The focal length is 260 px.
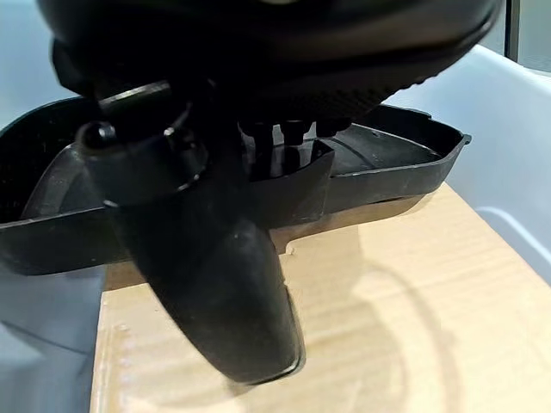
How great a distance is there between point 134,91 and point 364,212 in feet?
0.480

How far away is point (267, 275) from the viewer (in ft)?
0.242

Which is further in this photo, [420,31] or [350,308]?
[350,308]

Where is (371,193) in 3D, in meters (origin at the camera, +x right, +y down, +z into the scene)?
(0.056, -0.012, 0.151)

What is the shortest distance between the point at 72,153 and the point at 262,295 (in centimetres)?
21.4

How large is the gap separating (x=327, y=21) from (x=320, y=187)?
87 mm

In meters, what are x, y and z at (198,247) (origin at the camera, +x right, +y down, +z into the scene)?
(-0.018, 0.008, 0.061)

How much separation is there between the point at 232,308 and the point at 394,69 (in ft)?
0.225

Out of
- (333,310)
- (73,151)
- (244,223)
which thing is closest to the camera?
(244,223)

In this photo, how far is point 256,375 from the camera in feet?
0.311

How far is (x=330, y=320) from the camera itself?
129mm

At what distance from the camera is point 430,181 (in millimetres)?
168

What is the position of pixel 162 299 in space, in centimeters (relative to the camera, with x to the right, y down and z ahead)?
(-2.8, 2.2, 6.6)

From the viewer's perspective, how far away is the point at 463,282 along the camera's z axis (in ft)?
0.473

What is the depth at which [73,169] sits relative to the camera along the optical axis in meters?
0.192

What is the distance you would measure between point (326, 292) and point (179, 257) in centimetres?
9.8

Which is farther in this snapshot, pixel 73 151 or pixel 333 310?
pixel 73 151

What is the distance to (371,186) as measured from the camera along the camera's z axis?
0.148m

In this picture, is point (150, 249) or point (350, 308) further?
point (350, 308)

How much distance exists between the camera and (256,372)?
94 mm

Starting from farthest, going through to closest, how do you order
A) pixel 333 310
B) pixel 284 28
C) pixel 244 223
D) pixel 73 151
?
1. pixel 73 151
2. pixel 333 310
3. pixel 244 223
4. pixel 284 28

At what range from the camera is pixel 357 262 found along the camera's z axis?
0.495 ft

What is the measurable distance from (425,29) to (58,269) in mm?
165
